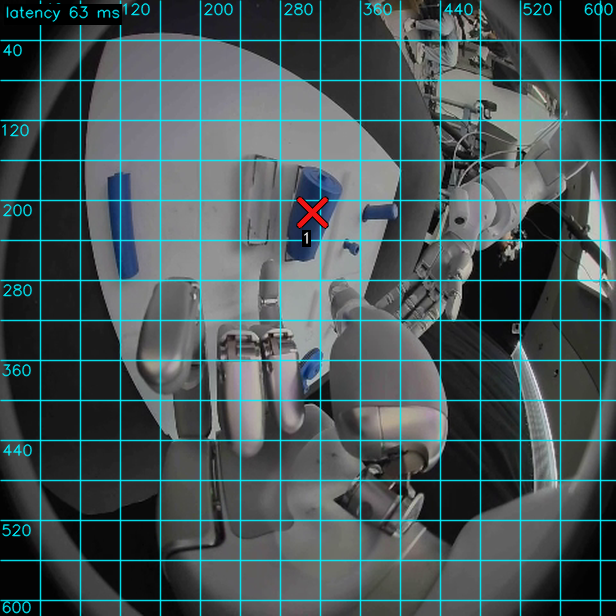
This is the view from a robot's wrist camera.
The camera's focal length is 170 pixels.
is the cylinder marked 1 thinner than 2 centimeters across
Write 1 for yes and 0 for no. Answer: 0
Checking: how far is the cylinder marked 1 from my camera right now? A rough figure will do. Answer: 12 centimeters.
